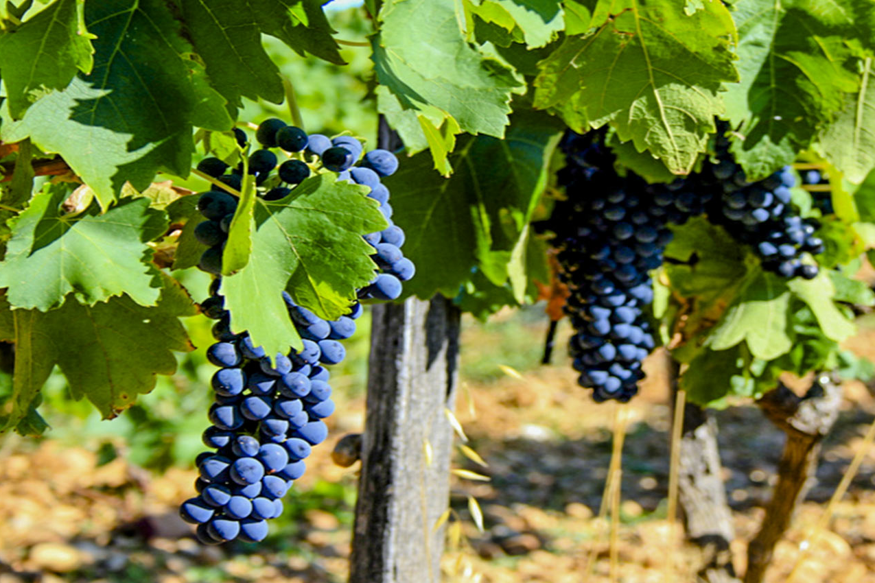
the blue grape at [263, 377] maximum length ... 204 millimeters
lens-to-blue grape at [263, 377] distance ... 666 millimeters
